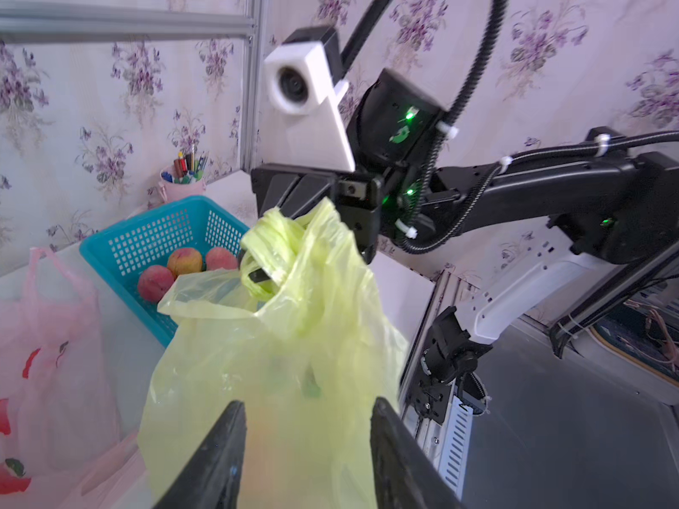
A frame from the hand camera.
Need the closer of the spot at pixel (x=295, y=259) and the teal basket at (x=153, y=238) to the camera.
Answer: The spot at pixel (x=295, y=259) is the nearer one.
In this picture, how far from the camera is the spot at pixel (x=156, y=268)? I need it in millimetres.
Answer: Depth: 506 millimetres.
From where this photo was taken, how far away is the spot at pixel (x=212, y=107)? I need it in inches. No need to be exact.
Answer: Depth: 31 inches.
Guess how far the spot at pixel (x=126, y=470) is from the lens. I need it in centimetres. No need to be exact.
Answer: The spot at pixel (x=126, y=470) sits about 35 centimetres away.
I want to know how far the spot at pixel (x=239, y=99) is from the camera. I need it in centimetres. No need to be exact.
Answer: Depth: 85 centimetres.
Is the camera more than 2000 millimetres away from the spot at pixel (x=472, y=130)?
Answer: no
